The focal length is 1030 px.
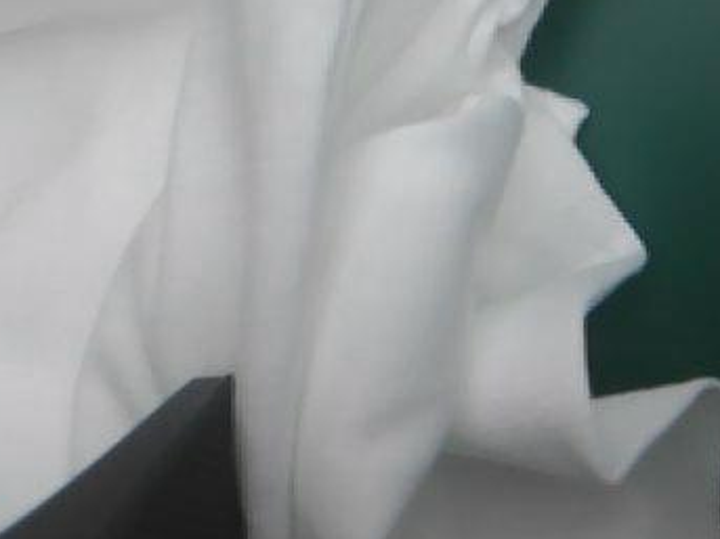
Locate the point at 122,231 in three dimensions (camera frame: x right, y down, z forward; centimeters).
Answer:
(-3.5, -0.6, 16.2)

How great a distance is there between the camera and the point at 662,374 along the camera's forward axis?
15.2cm

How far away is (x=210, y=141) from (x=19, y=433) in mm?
57

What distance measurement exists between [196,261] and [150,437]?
3.5 centimetres

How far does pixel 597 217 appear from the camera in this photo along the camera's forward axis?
0.14 m

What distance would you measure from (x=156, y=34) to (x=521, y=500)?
0.09m

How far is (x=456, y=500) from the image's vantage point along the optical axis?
14.6 cm

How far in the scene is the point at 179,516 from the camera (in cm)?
10.2

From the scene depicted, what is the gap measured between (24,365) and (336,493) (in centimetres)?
6.5

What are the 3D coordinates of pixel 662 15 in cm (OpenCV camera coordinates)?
(4.5, -3.7, 14.8)

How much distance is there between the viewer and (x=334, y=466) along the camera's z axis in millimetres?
122

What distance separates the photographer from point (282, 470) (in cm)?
12.4

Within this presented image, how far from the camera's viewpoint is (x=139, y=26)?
0.17 metres

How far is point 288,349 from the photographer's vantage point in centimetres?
12.4

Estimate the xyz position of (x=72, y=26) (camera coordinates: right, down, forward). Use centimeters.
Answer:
(-4.6, -3.9, 17.1)

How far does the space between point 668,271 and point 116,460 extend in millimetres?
85

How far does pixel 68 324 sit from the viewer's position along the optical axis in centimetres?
16.3

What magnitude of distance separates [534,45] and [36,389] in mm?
91
